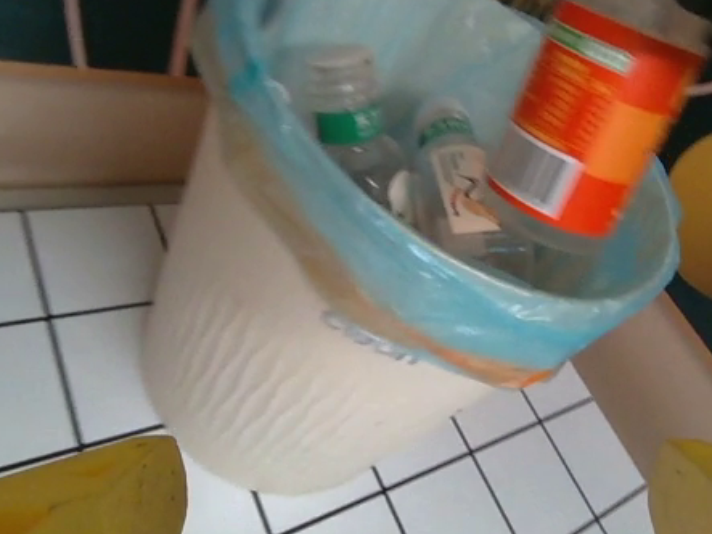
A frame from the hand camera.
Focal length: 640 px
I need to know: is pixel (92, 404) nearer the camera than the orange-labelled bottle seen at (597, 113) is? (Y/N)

N

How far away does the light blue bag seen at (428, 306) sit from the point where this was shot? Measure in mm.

256

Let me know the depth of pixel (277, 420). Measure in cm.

37

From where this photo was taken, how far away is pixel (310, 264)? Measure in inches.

11

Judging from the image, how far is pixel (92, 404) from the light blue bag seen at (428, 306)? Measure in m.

0.30

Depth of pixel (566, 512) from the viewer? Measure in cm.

58

